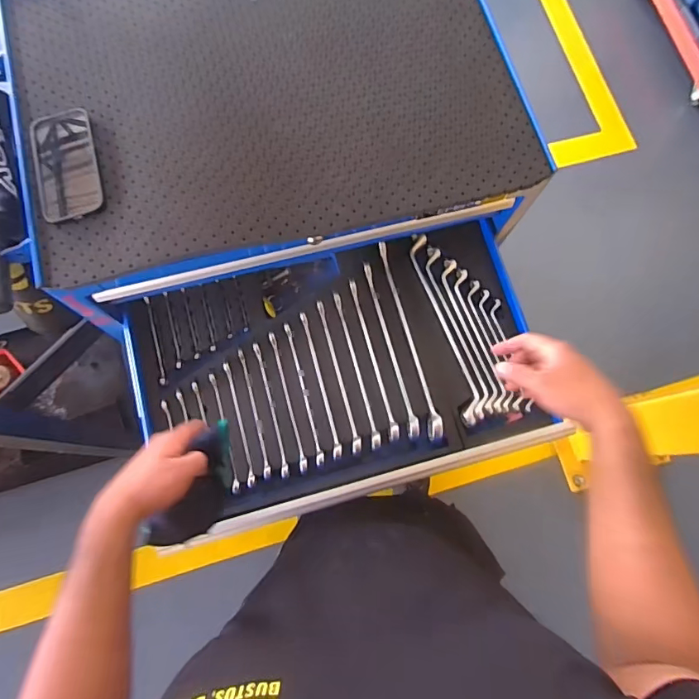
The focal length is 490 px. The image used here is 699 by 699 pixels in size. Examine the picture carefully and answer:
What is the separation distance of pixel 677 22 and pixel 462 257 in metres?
1.89

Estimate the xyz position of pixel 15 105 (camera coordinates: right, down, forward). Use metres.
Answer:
(-0.438, -0.320, 0.644)

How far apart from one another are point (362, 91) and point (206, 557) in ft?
4.13

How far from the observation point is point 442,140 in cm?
66.9

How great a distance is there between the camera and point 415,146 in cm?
66.5

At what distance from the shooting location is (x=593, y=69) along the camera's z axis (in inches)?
72.87

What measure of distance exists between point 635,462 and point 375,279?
0.44 meters

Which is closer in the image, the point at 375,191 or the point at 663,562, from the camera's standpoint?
the point at 663,562

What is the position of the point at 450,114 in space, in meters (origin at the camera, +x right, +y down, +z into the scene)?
(0.140, -0.325, 0.677)

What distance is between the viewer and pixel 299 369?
73.8 centimetres

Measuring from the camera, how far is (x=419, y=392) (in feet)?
2.41

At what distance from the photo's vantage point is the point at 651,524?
0.44 metres

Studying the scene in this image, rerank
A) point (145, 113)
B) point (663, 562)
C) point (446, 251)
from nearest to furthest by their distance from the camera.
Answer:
point (663, 562), point (145, 113), point (446, 251)

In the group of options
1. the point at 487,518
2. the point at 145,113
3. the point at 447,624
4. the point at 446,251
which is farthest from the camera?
the point at 487,518

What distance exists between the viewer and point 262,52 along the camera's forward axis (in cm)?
68.3

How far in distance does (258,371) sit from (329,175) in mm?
296

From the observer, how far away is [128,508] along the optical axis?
1.592 feet

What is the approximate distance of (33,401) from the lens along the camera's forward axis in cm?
141.0

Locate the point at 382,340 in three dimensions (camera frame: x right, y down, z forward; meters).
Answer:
(0.051, -0.014, 0.751)

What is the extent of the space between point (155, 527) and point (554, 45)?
240.8cm

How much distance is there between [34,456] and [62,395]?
0.19 m

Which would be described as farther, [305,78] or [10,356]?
[10,356]

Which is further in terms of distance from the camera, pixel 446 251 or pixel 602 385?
pixel 446 251
